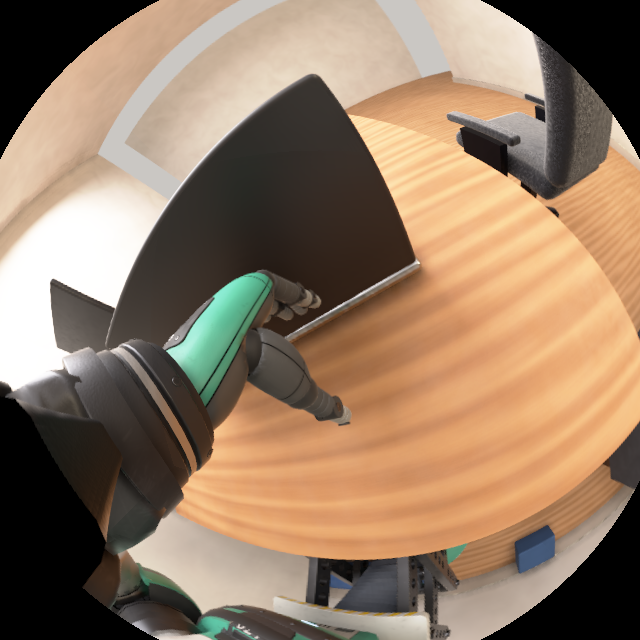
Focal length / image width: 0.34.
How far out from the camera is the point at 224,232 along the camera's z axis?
16.6cm

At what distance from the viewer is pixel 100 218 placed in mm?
1329

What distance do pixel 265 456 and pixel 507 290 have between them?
0.443m

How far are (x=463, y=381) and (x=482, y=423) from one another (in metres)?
0.056

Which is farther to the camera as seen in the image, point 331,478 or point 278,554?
point 278,554

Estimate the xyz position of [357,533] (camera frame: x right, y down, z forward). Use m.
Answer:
(0.051, 0.290, 0.187)

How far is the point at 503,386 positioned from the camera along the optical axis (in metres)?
0.172

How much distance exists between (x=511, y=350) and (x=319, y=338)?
0.272 metres

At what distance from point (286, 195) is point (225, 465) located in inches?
19.18

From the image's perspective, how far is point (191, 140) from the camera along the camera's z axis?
2.489 m

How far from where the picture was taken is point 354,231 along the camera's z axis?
0.661ft

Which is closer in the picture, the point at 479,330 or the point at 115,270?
the point at 479,330

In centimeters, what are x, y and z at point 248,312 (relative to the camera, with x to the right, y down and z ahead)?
(-3.5, -0.4, 10.1)

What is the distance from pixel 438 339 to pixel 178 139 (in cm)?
483.1

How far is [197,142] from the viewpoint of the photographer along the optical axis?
2573mm

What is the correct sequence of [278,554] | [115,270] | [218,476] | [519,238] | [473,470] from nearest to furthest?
1. [473,470]
2. [519,238]
3. [218,476]
4. [278,554]
5. [115,270]

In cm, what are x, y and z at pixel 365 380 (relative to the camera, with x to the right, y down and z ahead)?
(6.0, 7.9, 27.2)

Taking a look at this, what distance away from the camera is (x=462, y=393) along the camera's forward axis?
19.9 centimetres

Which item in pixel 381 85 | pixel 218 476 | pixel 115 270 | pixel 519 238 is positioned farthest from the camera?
pixel 381 85

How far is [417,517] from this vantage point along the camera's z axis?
163 millimetres

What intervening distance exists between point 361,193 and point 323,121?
74 mm

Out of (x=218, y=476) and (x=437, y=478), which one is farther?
(x=218, y=476)

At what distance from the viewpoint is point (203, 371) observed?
69 millimetres
